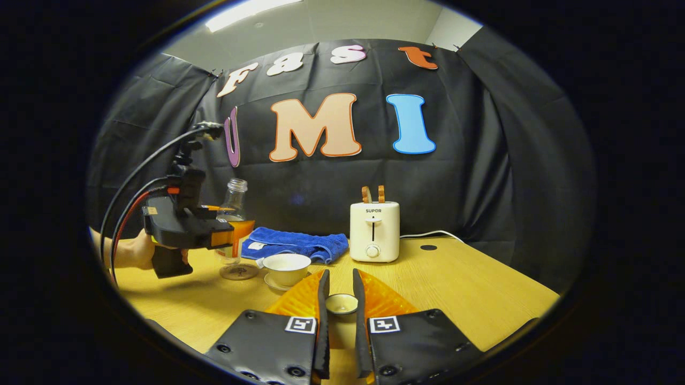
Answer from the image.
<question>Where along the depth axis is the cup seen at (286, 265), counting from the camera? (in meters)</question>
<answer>0.299 m from the camera.</answer>
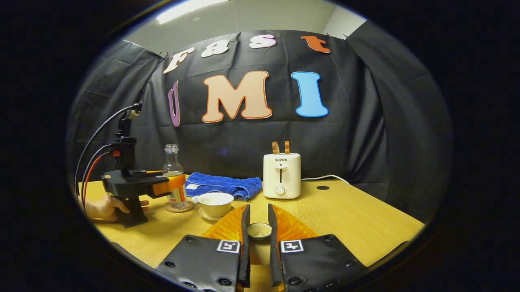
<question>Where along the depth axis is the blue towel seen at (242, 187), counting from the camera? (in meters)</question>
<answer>0.435 m from the camera.</answer>
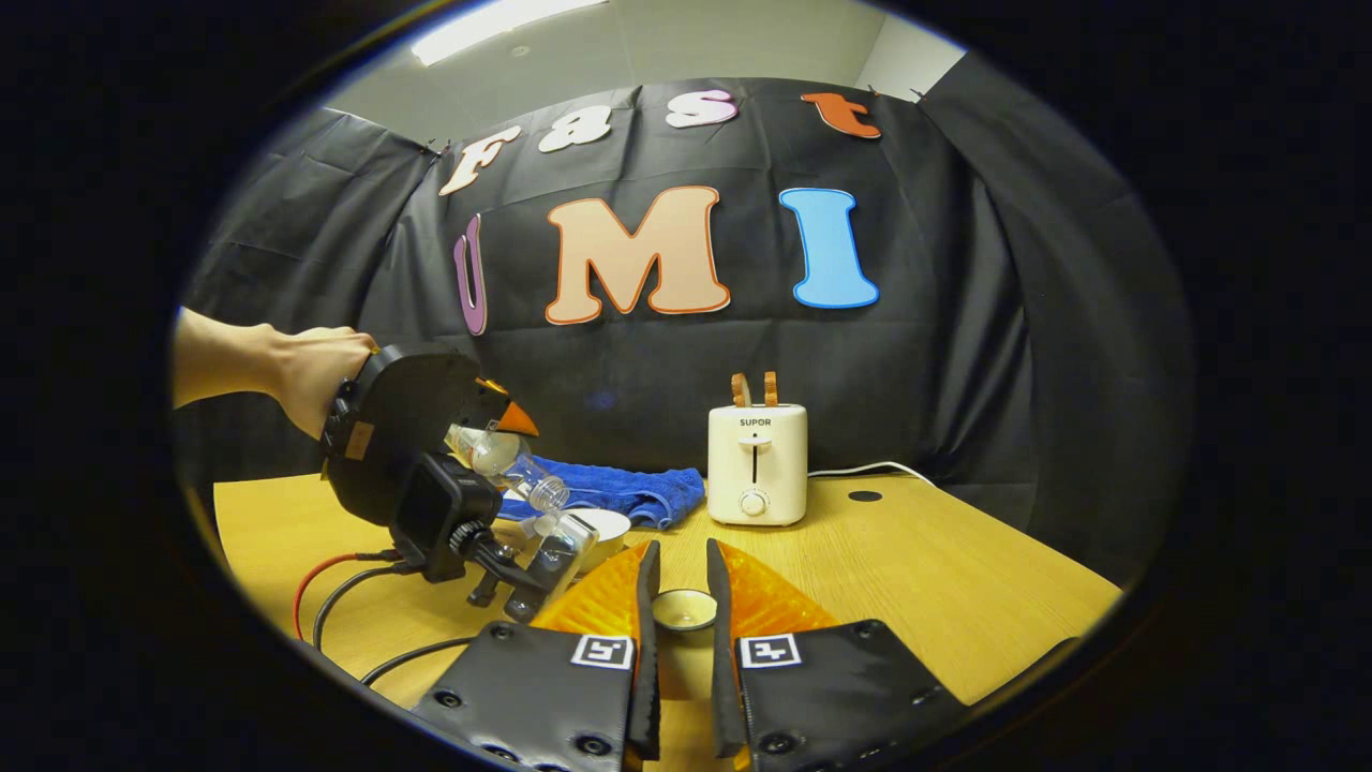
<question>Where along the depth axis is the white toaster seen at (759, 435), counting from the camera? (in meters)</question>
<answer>0.402 m from the camera.</answer>
